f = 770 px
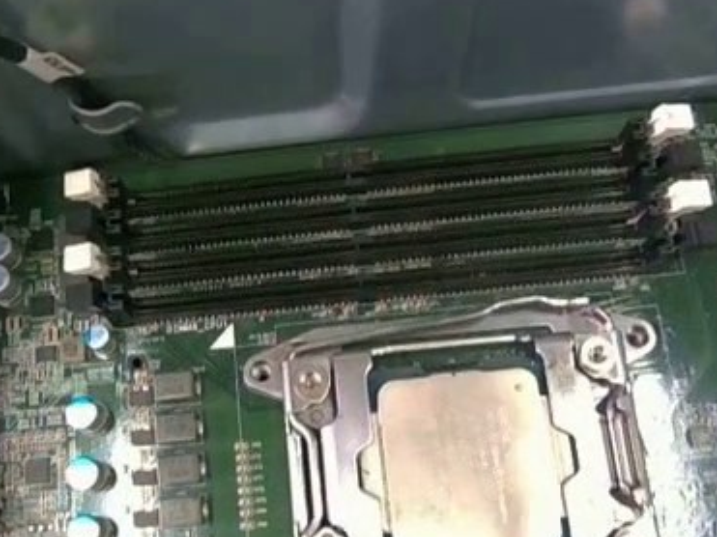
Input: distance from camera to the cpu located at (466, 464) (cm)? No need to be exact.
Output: 18 cm
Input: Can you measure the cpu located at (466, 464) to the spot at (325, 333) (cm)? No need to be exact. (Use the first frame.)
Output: 5 cm
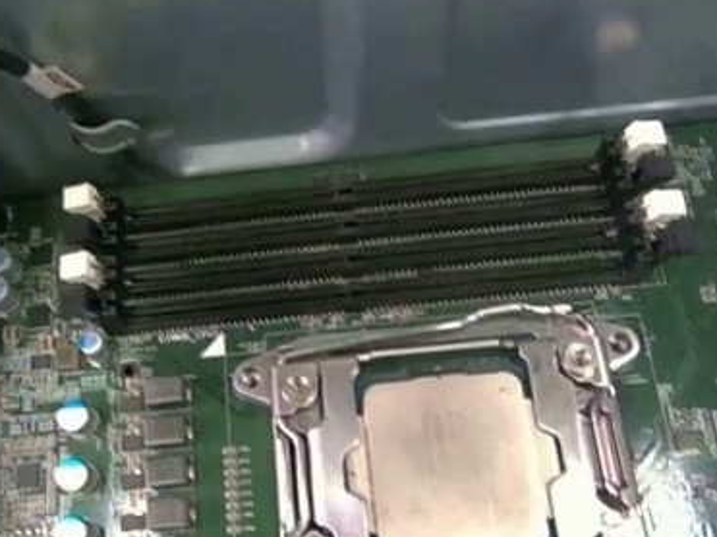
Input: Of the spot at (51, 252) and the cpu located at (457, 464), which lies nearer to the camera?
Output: the cpu located at (457, 464)
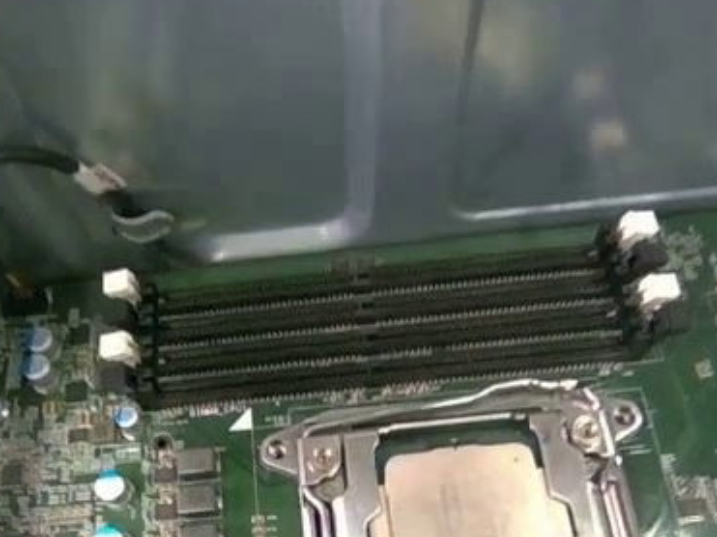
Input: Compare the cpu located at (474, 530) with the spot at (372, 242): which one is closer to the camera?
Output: the cpu located at (474, 530)
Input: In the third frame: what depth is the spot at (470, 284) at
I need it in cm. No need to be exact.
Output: 23 cm
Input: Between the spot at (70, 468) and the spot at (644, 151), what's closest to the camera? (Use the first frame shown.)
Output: the spot at (70, 468)
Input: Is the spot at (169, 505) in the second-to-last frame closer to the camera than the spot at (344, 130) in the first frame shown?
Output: yep
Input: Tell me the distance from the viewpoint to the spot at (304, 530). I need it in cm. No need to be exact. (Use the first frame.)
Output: 18 cm
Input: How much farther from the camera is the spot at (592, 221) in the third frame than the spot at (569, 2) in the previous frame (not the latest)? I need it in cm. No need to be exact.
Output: 6 cm
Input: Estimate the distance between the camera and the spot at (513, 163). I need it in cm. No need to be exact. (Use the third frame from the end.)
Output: 21 cm
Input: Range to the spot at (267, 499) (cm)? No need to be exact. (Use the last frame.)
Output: 20 cm
